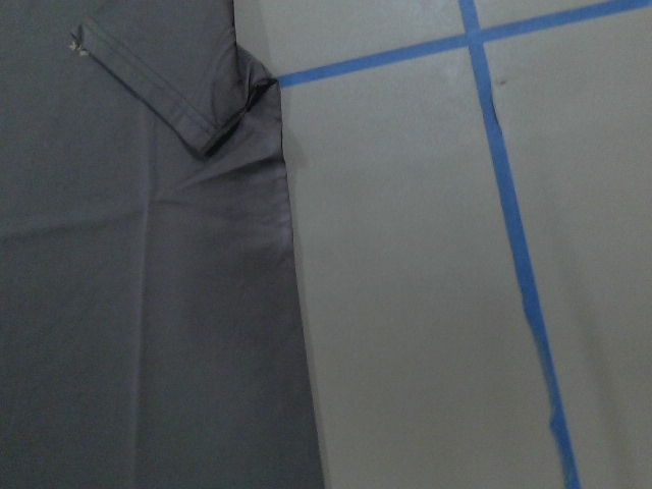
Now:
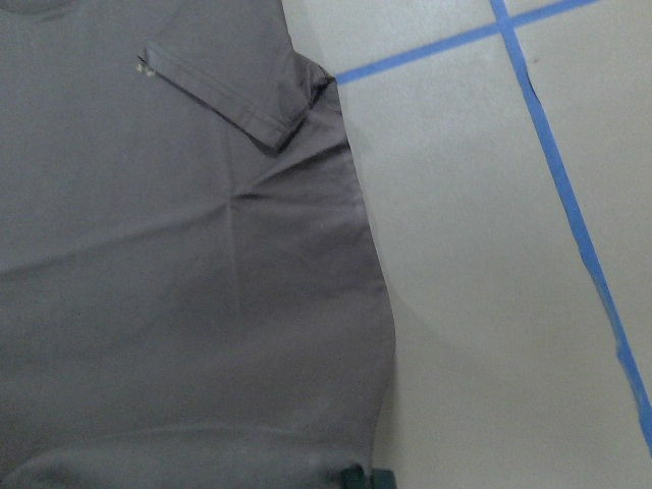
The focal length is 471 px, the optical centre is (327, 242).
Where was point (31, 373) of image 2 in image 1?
out of view
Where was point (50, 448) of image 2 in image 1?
out of view
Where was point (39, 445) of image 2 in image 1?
out of view
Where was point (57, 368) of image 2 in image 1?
out of view
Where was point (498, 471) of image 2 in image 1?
out of view
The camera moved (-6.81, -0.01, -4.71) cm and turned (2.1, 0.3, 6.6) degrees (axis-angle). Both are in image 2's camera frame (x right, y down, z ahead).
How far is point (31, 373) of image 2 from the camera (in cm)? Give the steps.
Match in image 1: out of view, so can't triangulate
Depth: about 39.3 cm
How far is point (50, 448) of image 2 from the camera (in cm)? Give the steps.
Match in image 1: out of view, so can't triangulate
Depth: about 37.6 cm
